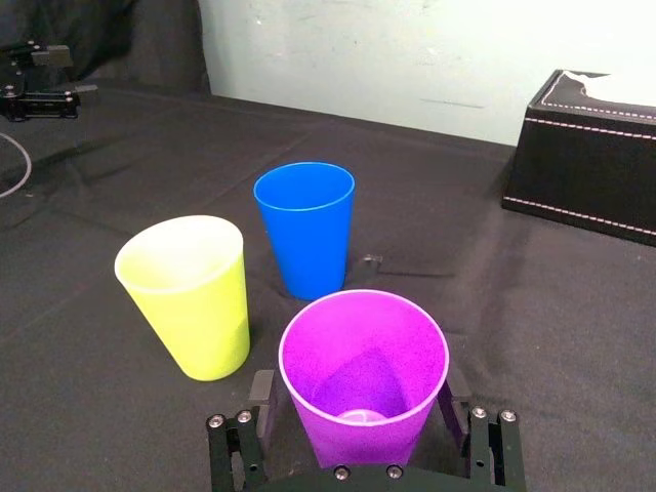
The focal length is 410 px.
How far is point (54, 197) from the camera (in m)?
0.427
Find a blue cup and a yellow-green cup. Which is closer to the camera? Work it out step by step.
Blue cup: at (303, 199), depth ~ 29.4 cm
Yellow-green cup: at (180, 267), depth ~ 23.6 cm
Compare the depths: 23.6 < 29.4
Closer: yellow-green cup
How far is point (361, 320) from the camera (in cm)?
17.7
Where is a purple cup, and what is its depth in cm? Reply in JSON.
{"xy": [363, 354], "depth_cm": 18.4}
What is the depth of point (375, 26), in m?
0.753
